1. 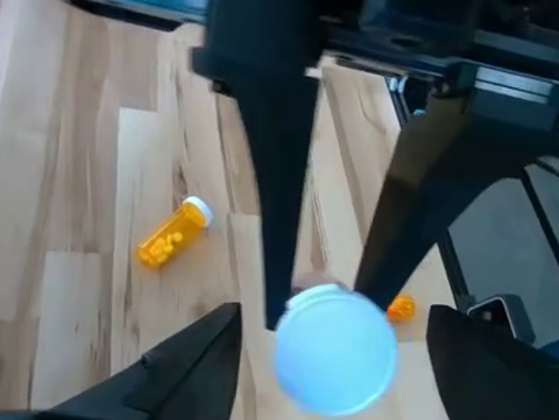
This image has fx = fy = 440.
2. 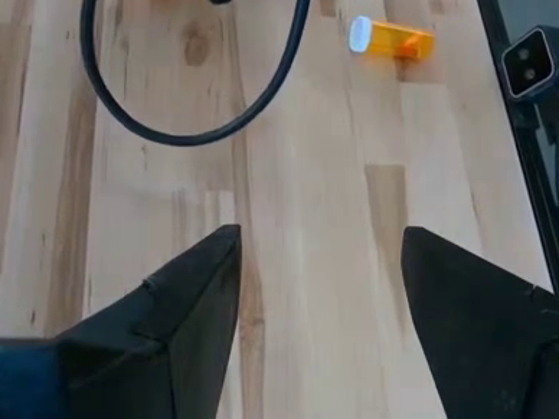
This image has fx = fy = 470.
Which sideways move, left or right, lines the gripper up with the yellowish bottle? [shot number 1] left
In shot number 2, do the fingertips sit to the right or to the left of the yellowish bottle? left
